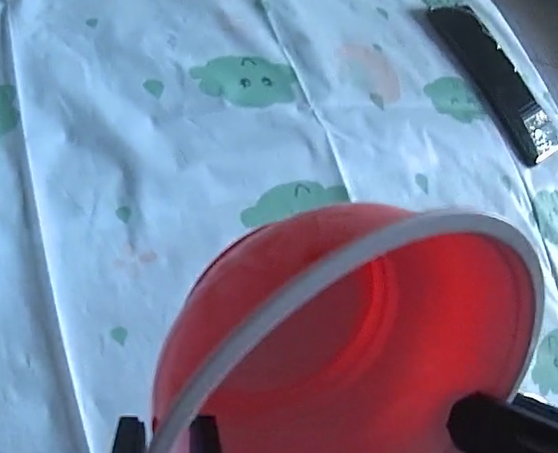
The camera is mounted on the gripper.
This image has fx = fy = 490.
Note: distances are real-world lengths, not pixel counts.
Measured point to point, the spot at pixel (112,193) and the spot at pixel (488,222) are 0.185 m apart.
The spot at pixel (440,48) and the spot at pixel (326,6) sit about 0.109 m from each other.
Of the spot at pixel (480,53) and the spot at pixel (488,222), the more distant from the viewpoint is the spot at pixel (480,53).
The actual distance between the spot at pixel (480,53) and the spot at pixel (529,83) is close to 0.078 m.
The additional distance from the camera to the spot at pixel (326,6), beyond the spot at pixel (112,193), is 0.117 m.
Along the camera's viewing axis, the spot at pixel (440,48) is 0.390 m out.
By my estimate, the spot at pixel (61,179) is 0.226 m from the camera.
